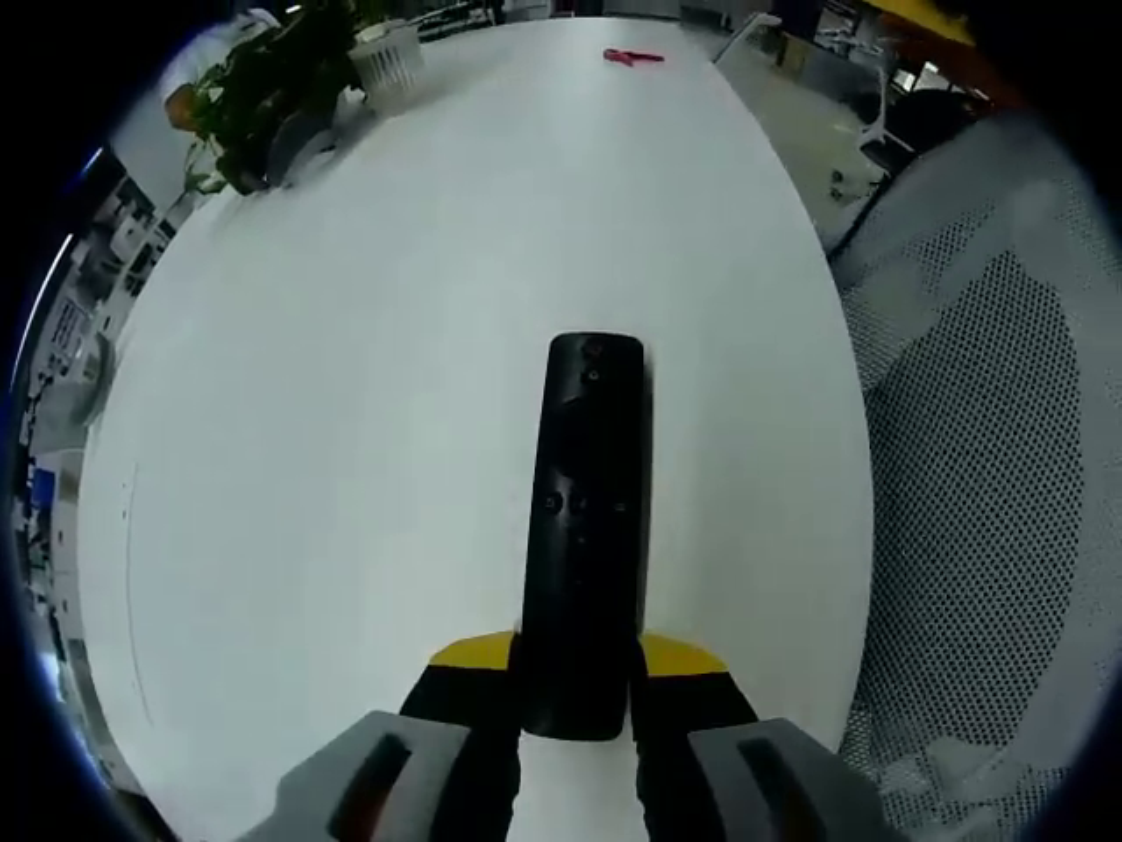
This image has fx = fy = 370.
**Question:** I'd like the distance from the camera to the black remote control.
Options: 10.0 centimetres | 16.3 centimetres
**Answer:** 10.0 centimetres

**Question:** Width across the black remote control, please.
Options: 3.5 centimetres | 2.5 centimetres
**Answer:** 3.5 centimetres

